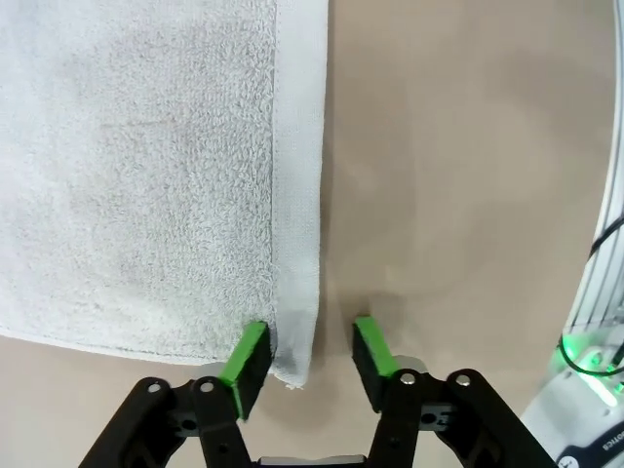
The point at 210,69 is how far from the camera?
11.1 cm

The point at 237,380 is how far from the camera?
10.7 cm

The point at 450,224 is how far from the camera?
13.5 cm

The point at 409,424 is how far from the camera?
8.2 cm

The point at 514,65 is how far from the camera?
11.1 cm

